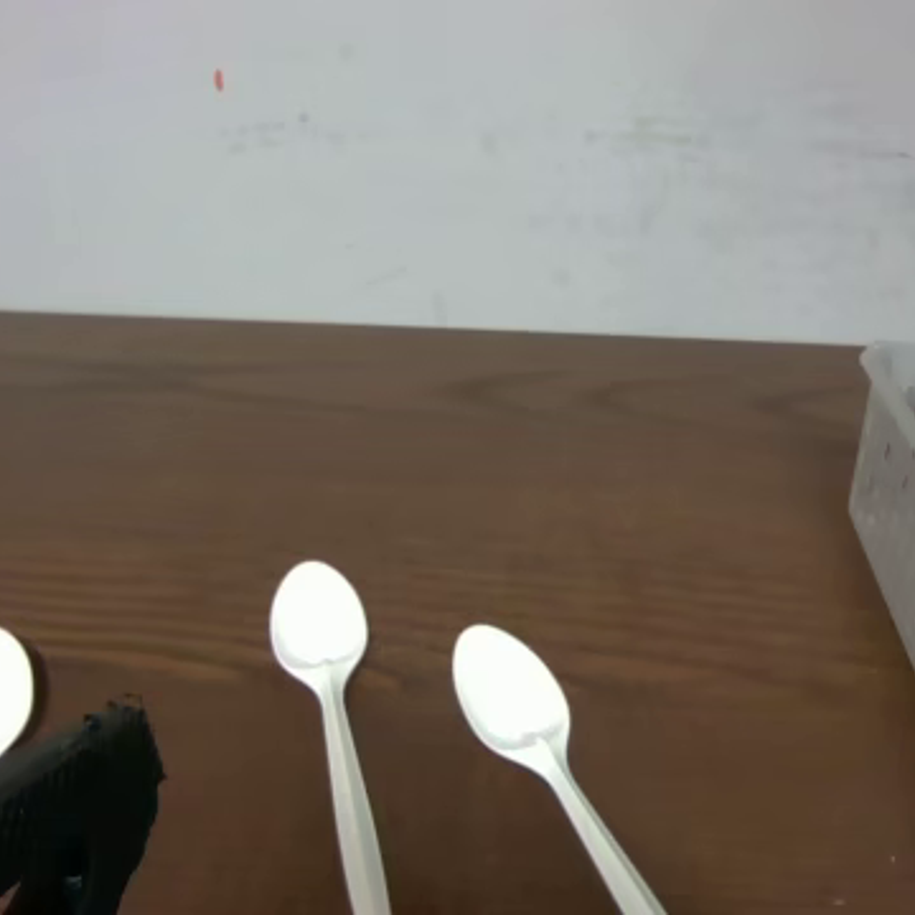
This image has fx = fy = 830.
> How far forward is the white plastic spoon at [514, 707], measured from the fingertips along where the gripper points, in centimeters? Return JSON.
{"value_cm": 16.6}
